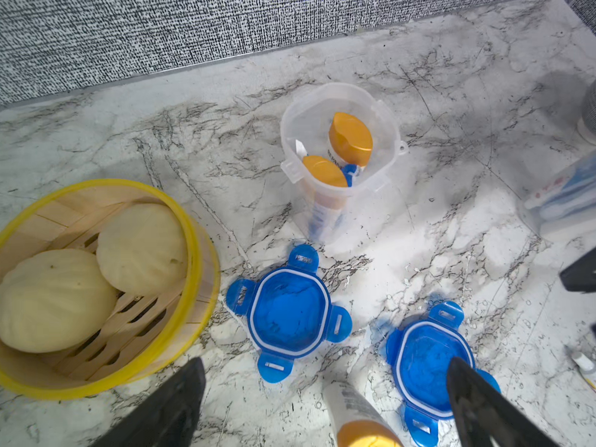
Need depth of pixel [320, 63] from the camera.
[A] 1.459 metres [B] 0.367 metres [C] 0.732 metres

[B]

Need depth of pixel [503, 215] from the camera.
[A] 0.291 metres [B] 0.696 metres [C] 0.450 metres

[A]

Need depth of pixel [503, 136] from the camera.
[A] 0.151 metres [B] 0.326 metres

[B]

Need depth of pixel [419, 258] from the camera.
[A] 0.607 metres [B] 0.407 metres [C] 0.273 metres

[C]

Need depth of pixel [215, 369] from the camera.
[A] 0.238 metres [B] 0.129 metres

[A]

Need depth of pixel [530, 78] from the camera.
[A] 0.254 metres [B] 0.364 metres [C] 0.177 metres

[B]

